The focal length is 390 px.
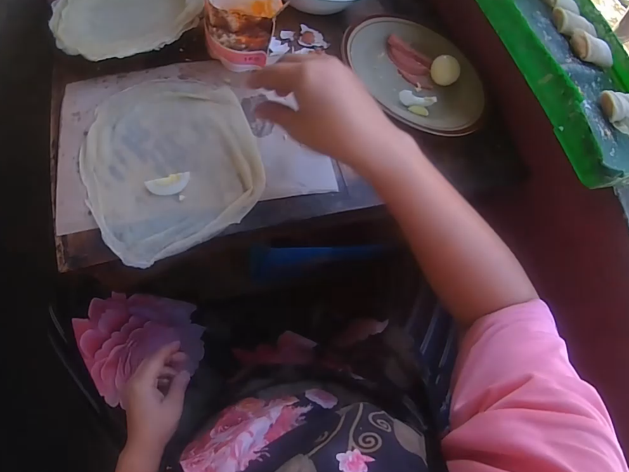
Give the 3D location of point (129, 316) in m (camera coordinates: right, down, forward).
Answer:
(-0.258, 0.110, 0.495)

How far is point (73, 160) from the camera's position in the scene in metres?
0.351

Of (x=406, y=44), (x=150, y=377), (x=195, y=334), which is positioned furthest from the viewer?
(x=195, y=334)

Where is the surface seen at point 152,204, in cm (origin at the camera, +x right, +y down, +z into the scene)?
(-15.7, -3.3, 35.8)

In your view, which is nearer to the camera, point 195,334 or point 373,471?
point 373,471

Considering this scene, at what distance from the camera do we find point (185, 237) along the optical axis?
357mm

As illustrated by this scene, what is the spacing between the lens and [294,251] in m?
0.637

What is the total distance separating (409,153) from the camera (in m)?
0.298

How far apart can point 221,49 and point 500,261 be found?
36.9cm

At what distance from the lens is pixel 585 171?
0.316 metres

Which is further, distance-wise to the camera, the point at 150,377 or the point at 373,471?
the point at 150,377

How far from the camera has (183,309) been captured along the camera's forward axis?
591mm

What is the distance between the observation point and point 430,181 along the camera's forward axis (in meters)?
0.302

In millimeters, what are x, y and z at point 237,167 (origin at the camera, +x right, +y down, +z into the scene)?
(-77, -71, 391)

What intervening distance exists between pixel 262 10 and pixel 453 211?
0.331 metres

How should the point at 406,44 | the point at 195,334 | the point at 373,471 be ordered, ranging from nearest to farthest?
the point at 373,471, the point at 406,44, the point at 195,334

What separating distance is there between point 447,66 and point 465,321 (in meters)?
0.342

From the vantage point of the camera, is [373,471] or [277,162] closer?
[373,471]

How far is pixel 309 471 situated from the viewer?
0.218 m

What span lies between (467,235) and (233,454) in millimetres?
259

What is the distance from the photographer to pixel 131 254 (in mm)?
336

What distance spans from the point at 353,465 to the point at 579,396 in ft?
0.531

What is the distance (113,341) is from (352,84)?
1.386ft
